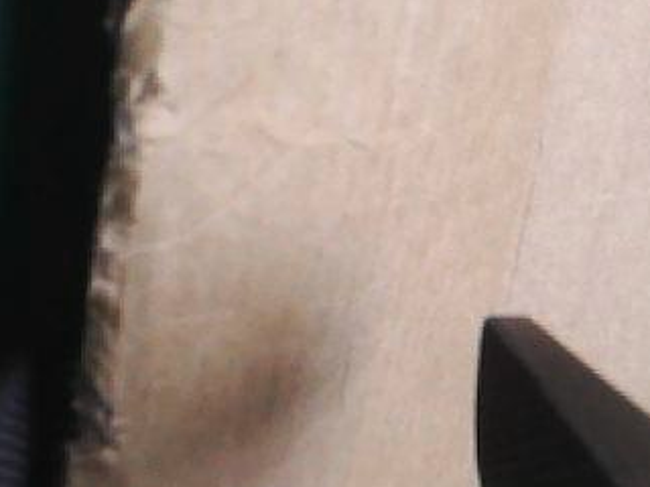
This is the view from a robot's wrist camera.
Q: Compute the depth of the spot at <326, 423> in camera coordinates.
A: 14.0 cm
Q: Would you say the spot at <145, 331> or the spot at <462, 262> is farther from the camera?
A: the spot at <462, 262>
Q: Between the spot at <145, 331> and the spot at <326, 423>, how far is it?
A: 4.1 cm
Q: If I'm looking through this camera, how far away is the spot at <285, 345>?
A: 12.7 cm
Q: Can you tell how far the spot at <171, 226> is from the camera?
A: 10.5 cm
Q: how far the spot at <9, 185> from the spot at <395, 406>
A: 7.0 cm
